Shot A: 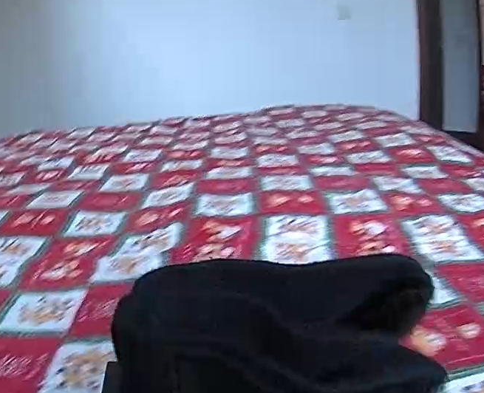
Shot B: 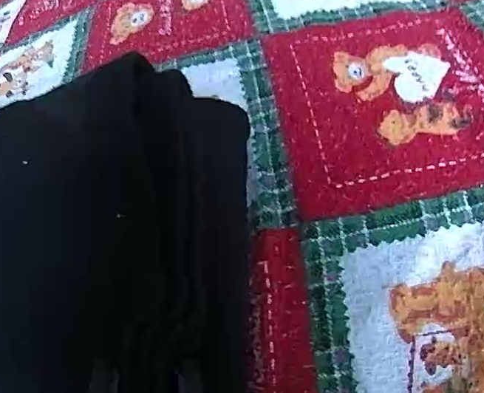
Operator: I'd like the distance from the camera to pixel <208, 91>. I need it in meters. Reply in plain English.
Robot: The depth of pixel <208, 91> is 0.19 meters.
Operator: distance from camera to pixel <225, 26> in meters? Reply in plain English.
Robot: As far as I can tell, pixel <225, 26> is 0.21 meters from the camera.
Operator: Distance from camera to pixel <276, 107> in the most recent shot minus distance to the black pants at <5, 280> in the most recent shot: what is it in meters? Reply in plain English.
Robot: Subtracting the depth of the black pants at <5, 280> in the most recent shot from that of pixel <276, 107> in the most recent shot gives 0.04 meters.
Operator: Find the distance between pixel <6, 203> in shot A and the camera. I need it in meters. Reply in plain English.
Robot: Pixel <6, 203> in shot A appears at a camera distance of 0.70 meters.
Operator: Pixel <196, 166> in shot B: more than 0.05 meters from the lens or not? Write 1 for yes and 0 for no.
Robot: 1
